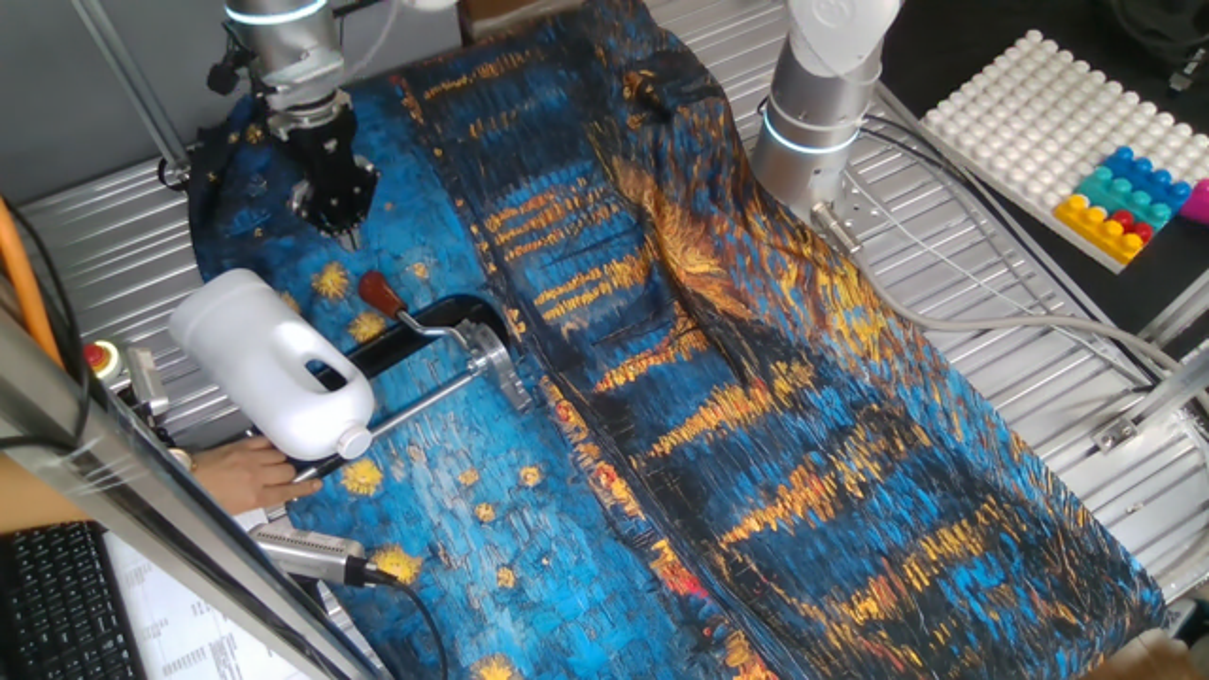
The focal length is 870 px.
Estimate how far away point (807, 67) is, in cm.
100.3
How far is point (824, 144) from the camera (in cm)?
109.2
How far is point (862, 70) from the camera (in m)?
0.99
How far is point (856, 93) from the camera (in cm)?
102.5
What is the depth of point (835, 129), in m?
1.07
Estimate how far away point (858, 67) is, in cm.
98.3
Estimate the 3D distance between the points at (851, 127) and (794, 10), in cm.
18.7
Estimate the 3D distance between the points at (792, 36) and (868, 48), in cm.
9.0
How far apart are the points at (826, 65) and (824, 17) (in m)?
0.06
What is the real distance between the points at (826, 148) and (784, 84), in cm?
10.3
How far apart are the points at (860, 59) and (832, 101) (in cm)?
6.8
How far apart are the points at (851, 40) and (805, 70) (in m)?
0.08
